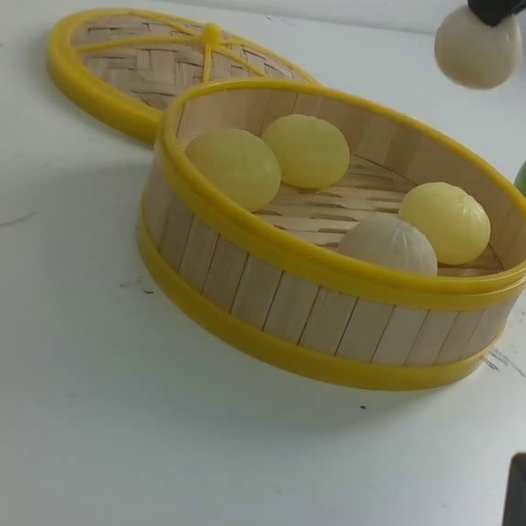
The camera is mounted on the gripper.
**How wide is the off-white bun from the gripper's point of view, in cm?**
5.1

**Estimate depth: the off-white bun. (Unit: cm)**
48.7

